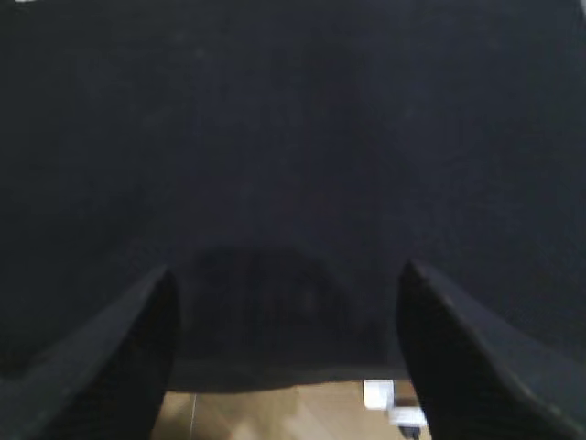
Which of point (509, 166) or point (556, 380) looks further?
point (509, 166)

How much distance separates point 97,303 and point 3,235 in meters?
0.097

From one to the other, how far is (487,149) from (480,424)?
1.108 feet

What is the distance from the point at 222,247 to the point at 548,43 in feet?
1.174

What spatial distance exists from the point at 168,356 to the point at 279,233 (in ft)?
0.770

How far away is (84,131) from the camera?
1.258 feet

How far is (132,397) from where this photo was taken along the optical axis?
8.9 cm

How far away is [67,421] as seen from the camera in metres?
0.062

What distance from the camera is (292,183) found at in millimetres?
363

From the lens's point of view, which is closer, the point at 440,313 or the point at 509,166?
the point at 440,313

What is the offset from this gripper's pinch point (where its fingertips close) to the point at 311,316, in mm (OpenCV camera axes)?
(13, 54, 196)

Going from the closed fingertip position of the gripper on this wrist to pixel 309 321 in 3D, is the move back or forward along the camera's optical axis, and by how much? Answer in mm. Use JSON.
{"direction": "forward", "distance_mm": 194}

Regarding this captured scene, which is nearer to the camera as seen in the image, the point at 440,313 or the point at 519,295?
the point at 440,313

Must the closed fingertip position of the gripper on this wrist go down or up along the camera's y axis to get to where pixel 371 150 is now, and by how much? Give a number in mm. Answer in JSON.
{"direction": "up", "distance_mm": 69}

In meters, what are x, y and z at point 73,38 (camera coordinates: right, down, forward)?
(-0.208, -0.155, 0.427)

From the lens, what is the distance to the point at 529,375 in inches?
2.71

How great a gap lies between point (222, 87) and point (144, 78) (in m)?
0.072

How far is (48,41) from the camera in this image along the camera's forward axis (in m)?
0.425

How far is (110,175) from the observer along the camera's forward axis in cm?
36.4

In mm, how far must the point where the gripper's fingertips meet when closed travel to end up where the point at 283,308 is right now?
204

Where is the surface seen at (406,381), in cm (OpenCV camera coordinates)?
(7.5, 12.1, 30.6)

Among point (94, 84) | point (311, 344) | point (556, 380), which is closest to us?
point (556, 380)

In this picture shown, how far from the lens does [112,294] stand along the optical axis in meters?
0.319

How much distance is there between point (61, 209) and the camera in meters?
0.350

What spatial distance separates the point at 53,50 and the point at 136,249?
0.731 feet

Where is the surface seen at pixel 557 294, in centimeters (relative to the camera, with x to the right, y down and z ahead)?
(18.8, 6.5, 32.4)

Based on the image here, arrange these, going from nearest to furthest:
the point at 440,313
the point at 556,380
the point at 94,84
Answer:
1. the point at 556,380
2. the point at 440,313
3. the point at 94,84
